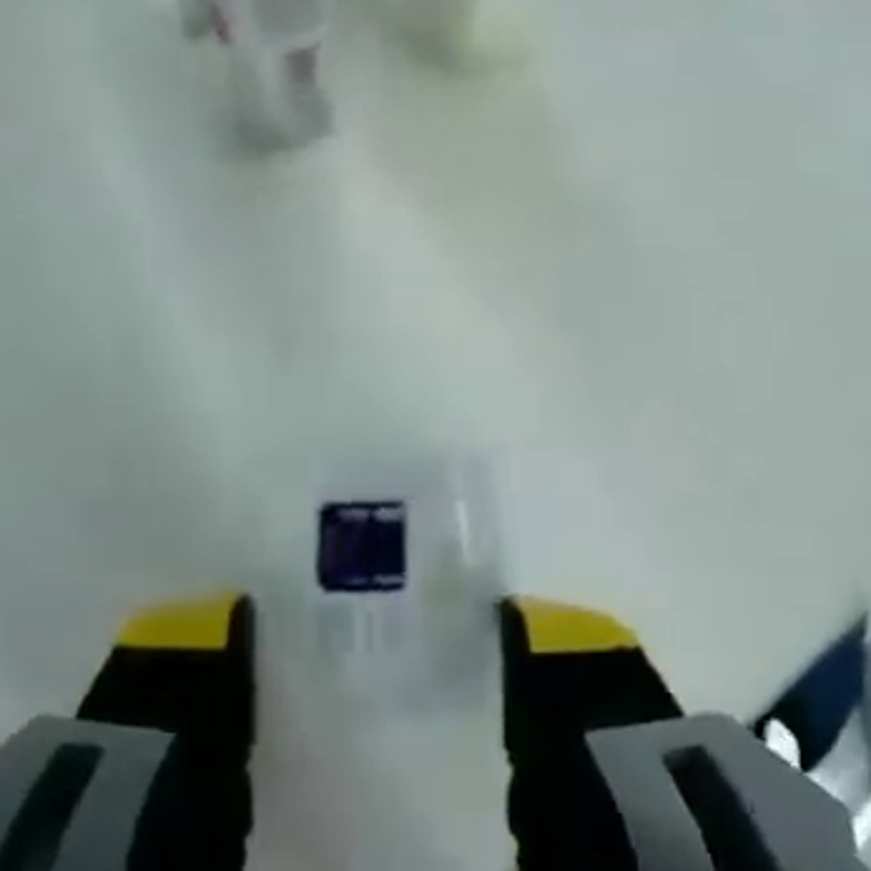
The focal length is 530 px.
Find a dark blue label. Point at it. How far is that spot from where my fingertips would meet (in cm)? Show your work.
Where the fingertips would meet: at (427, 587), depth ~ 12.8 cm
Dark blue label: at (377, 573), depth ~ 13.6 cm
Forward = object depth - fingertip depth = 13.6 - 12.8 = 0.8 cm
Right of the fingertips ~ -1.3 cm
Down from the fingertips ~ -0.1 cm
Total distance = sqrt(forward**2 + right**2 + down**2) = sqrt(0.8**2 + (-1.3)**2 + (-0.1)**2) = 1.5 cm
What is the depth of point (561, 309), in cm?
16.0
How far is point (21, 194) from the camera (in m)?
0.17
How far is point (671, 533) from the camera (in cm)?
14.0
